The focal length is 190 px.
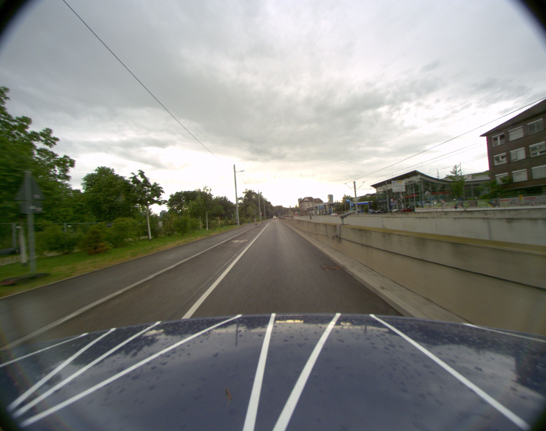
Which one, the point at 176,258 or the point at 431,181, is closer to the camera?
the point at 176,258

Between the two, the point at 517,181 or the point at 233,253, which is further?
the point at 517,181

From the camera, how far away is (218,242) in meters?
13.3

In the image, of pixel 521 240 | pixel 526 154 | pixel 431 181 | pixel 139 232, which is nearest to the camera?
pixel 521 240

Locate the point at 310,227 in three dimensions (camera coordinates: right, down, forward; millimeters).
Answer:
(2383, 654, 12527)

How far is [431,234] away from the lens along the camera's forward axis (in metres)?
14.4

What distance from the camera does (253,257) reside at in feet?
26.1

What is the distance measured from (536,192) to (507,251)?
147 feet

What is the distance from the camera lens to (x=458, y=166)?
2078 inches

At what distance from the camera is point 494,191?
3622cm

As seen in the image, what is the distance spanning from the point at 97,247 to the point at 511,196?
191 feet

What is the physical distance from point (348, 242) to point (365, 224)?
2146 cm

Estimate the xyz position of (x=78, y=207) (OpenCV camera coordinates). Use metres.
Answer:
(-7.76, -0.39, 7.61)

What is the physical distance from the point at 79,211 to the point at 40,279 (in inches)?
141

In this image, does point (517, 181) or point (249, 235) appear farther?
point (517, 181)

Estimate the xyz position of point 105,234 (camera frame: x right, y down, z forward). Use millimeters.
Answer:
(-9179, 898, 10457)

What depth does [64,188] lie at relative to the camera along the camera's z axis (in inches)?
283

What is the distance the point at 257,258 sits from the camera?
7.82 metres

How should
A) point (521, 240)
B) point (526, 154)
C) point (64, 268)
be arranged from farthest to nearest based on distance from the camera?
point (526, 154) > point (521, 240) > point (64, 268)

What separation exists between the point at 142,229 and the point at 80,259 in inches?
401

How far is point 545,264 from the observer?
8376mm

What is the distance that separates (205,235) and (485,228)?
65.3 ft

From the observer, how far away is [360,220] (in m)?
26.3
